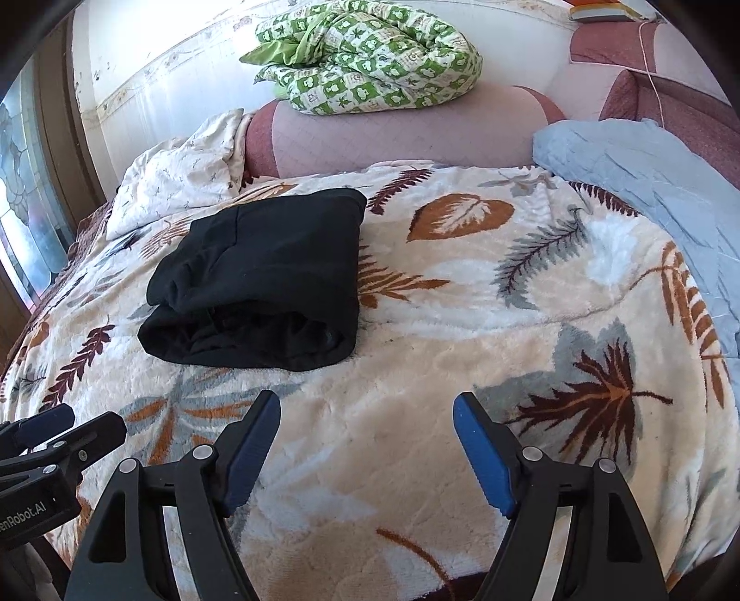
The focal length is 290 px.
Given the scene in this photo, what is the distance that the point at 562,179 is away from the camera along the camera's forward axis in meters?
0.347

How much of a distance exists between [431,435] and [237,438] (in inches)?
3.61

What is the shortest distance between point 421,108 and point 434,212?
0.320m

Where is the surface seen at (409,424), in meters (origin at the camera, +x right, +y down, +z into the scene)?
(0.022, 0.053, 0.135)

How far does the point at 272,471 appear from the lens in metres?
0.122

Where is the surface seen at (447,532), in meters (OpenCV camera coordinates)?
(0.035, 0.092, 0.093)

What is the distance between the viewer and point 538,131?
41.6cm

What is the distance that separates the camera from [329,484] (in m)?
0.116

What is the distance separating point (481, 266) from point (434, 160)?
394 millimetres

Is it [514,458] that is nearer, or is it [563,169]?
[514,458]

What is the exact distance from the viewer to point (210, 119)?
523mm

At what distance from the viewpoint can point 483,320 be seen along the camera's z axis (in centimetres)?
18.3

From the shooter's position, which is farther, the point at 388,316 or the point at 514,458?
the point at 388,316

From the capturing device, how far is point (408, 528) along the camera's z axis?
0.097 metres

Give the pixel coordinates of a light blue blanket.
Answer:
[648,184]

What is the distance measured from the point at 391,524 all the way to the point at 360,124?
614mm

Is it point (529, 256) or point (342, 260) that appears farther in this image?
point (529, 256)

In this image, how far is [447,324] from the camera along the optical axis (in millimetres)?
181
